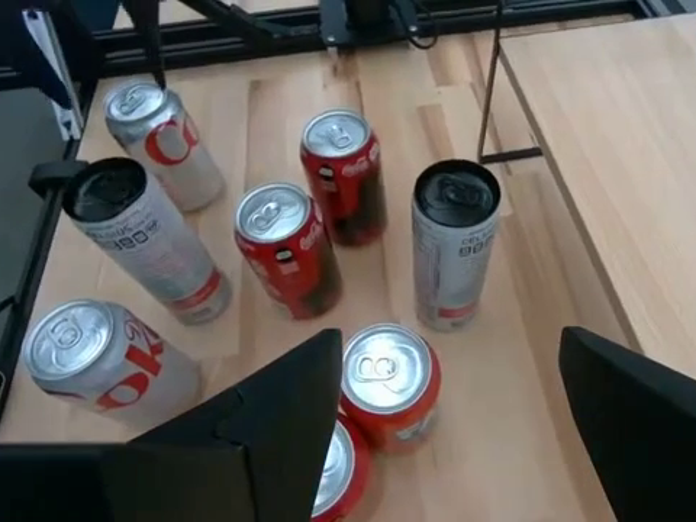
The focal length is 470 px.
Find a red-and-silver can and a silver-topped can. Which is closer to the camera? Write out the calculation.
Red-and-silver can: at (282, 239), depth ≈ 32.4 cm
Silver-topped can: at (102, 363), depth ≈ 28.6 cm
Compare the depths: 28.6 < 32.4
Answer: silver-topped can
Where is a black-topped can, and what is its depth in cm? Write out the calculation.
Location: (456, 195)
Edges: (413, 240), (491, 250)
Size in the image = √((491 − 413)² + (250 − 240)²) = 79 px
Actual size ≈ 5.2 cm
Depth = focal length × actual size ÷ size in the image = 470 × 5.2 ÷ 79 = 30.9 cm
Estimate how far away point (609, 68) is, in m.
0.370
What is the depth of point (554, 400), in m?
0.382
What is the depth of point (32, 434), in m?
0.377
